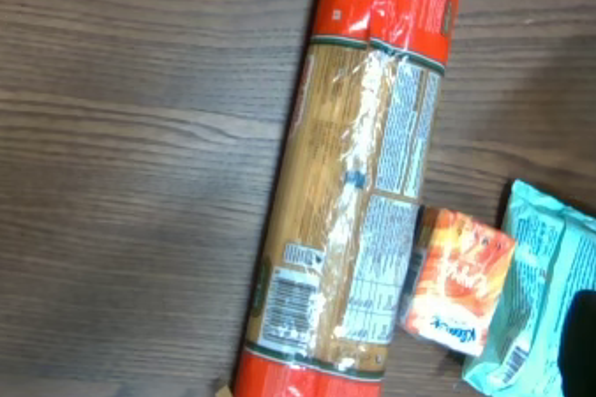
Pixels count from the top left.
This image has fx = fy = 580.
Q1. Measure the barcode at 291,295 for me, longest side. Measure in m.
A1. Somewhere around 0.042 m.

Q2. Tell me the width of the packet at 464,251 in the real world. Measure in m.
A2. Around 0.056 m, I'd say.

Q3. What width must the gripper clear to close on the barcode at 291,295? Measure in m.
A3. I'd say 0.026 m.

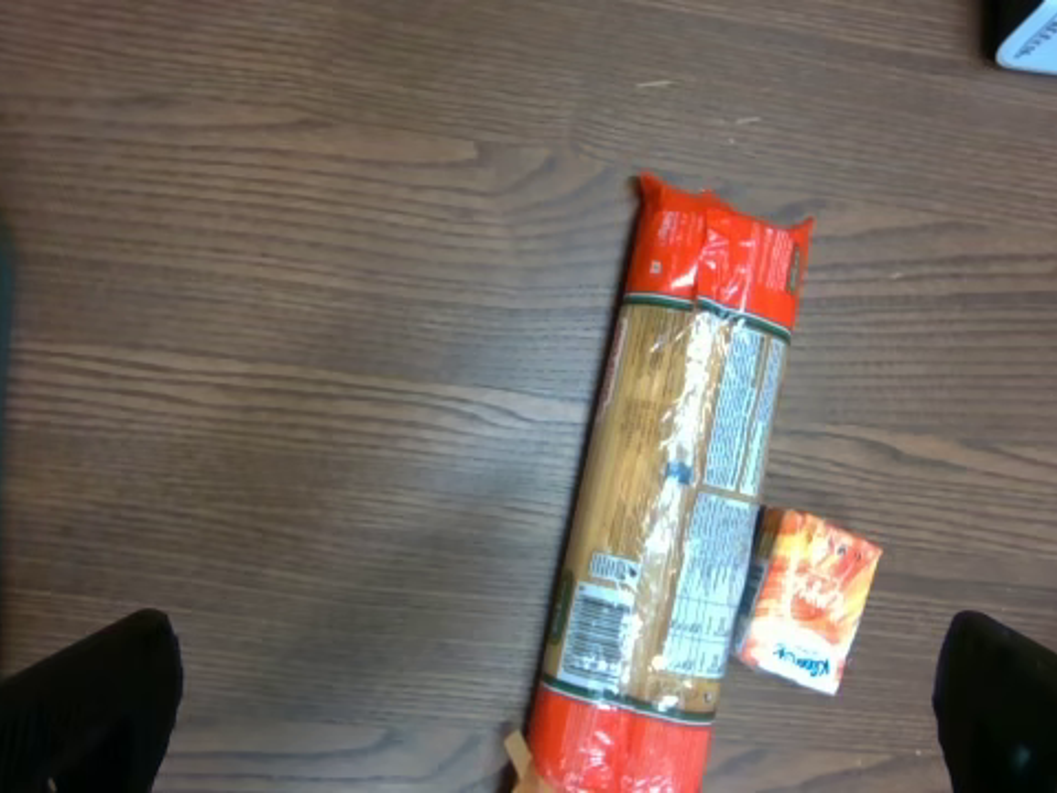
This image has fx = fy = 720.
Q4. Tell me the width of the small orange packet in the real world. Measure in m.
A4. Around 0.056 m, I'd say.

